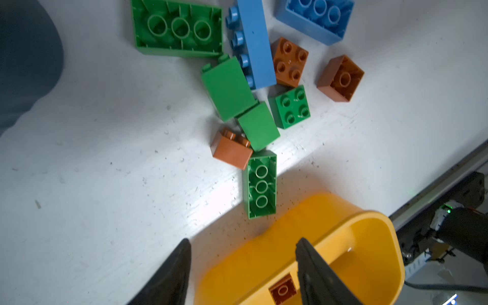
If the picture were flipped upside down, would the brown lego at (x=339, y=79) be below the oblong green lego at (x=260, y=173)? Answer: yes
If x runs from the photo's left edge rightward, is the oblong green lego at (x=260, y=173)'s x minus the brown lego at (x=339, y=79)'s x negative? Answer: yes
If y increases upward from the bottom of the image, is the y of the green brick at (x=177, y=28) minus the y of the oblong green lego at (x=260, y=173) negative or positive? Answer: positive
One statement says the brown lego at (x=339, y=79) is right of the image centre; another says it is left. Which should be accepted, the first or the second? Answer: the first
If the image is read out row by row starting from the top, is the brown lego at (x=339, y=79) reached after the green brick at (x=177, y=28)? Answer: yes
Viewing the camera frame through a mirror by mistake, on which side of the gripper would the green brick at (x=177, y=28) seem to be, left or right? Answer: right
